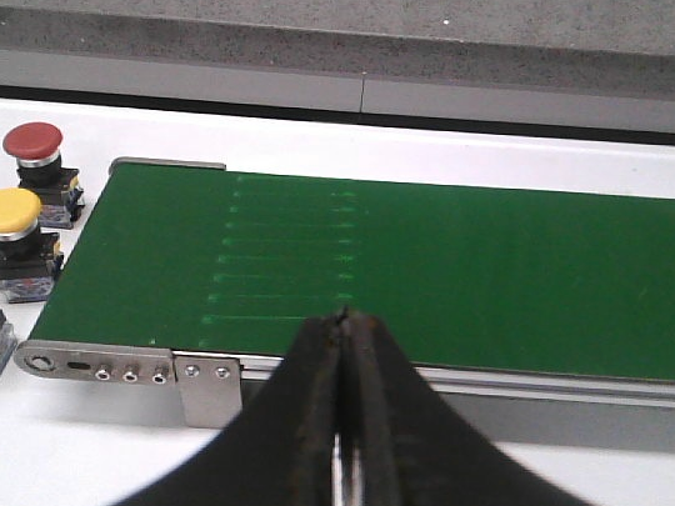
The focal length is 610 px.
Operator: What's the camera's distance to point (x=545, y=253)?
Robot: Point (x=545, y=253) sits about 38.1 cm away.
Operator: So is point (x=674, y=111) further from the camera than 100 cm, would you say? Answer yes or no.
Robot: no
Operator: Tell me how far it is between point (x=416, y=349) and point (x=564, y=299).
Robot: Approximately 9.7 cm.
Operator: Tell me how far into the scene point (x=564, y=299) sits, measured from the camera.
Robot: Around 35.6 cm.
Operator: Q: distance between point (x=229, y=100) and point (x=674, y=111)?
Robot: I'd say 41.8 cm.
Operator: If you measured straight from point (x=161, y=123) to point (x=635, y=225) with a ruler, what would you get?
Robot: Around 41.2 cm.
